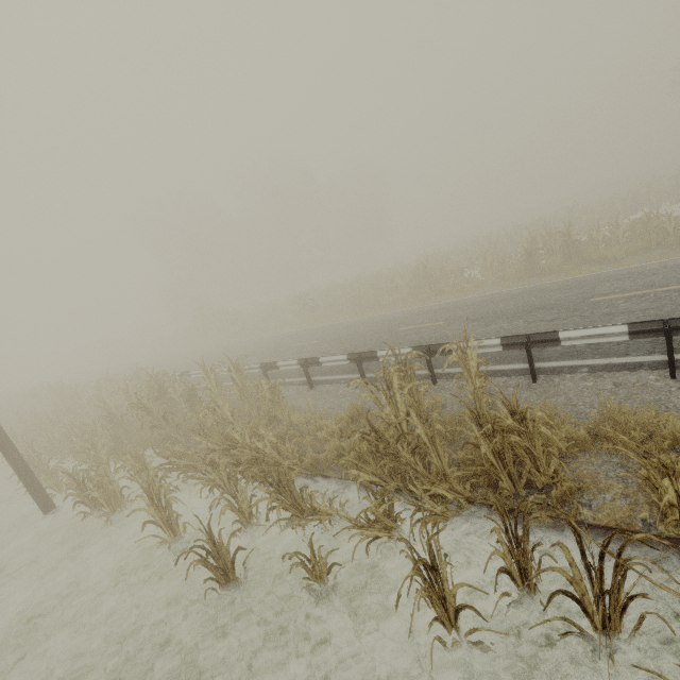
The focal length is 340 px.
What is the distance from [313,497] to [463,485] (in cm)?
229

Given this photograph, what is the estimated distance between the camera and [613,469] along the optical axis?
4.25 m

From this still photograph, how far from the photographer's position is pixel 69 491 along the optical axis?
10758mm

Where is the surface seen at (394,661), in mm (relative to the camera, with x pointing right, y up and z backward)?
(607, -3567, -3773)

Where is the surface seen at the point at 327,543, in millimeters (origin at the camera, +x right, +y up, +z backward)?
(-202, -3362, -5617)

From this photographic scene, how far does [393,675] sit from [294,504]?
2.46m

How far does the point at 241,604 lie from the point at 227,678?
85cm

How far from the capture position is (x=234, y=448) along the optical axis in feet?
22.0

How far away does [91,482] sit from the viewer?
7449 mm

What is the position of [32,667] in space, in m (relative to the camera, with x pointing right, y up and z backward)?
(-4.74, -5.05, -5.24)

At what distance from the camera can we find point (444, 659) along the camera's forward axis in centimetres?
364

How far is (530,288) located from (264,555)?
39.4 ft

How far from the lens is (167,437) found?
9852 millimetres

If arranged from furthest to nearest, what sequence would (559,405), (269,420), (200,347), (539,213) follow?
(539,213) → (200,347) → (269,420) → (559,405)

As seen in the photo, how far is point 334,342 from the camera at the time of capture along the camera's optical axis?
14164 mm

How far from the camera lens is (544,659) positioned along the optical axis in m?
3.38

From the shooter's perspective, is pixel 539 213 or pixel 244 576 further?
pixel 539 213

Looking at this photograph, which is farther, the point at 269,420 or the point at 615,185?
the point at 615,185

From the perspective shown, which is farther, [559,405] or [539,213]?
[539,213]

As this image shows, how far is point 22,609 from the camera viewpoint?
6.47 meters

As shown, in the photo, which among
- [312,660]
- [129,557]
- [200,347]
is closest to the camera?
[312,660]
